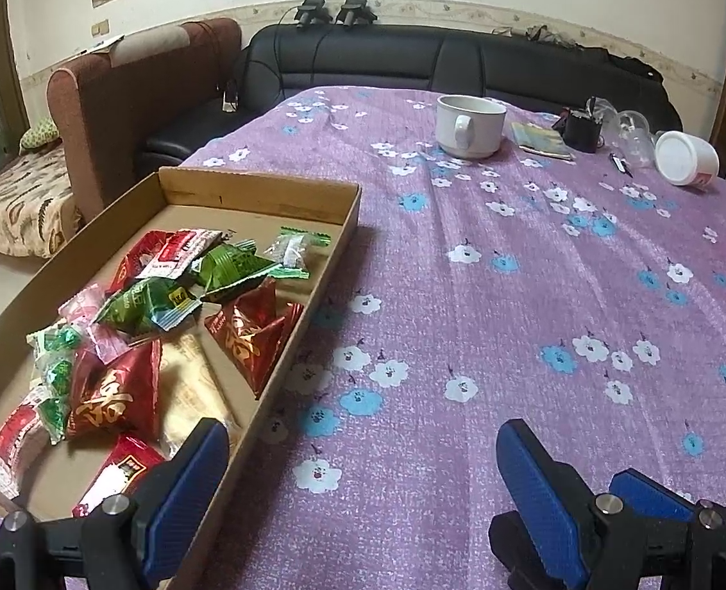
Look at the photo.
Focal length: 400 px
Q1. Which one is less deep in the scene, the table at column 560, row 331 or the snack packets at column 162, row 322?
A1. The snack packets

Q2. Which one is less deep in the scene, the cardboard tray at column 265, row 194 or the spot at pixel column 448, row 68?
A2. The cardboard tray at column 265, row 194

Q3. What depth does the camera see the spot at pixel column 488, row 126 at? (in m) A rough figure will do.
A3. About 0.40m

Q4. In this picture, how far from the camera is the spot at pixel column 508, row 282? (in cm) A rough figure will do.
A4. About 27cm

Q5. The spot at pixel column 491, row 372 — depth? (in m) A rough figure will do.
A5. About 0.21m

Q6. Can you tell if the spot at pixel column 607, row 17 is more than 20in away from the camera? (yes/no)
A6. Yes

